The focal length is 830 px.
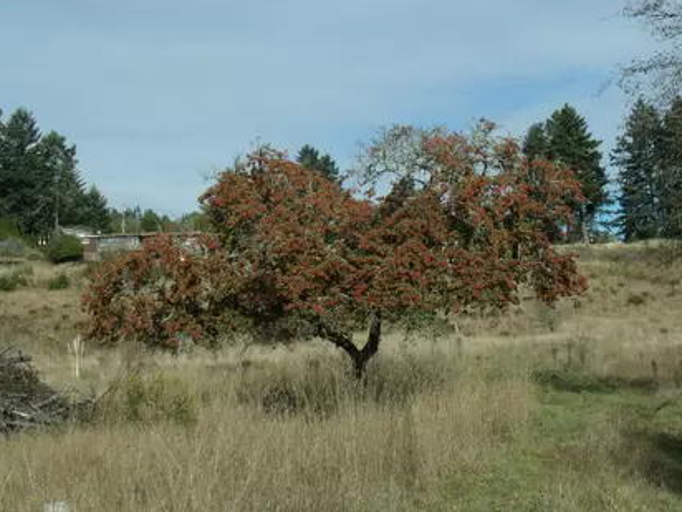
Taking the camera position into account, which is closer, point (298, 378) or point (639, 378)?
point (298, 378)

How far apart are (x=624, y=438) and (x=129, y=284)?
7.38 m

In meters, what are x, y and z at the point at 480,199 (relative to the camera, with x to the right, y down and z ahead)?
(2.00, -0.80, 11.81)

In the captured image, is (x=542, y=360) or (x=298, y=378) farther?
(x=542, y=360)

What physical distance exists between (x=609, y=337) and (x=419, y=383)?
52.6 ft

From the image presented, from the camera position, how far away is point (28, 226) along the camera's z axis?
75097mm

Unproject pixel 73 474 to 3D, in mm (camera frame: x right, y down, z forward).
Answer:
(-2227, 1821, 6914)

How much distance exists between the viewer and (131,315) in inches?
479

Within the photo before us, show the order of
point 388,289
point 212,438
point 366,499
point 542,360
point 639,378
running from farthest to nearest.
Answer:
point 542,360 > point 639,378 > point 388,289 > point 212,438 > point 366,499

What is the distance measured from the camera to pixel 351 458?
753cm

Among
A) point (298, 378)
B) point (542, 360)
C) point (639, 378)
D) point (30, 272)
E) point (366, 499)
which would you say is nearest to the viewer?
point (366, 499)

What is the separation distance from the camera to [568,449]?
9.53m

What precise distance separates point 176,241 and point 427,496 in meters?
6.84

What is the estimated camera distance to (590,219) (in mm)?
51930

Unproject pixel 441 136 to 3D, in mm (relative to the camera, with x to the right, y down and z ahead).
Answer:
(1501, -1783, 12422)

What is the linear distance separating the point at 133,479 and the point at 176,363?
42.6 ft

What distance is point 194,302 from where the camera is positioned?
487 inches

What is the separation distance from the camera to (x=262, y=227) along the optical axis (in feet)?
39.1

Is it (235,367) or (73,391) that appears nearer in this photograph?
(73,391)

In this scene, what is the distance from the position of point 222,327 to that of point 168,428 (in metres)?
3.01

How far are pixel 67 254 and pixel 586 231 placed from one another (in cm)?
3338

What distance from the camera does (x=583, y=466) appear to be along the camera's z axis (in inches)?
336

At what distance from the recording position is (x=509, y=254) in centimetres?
1165
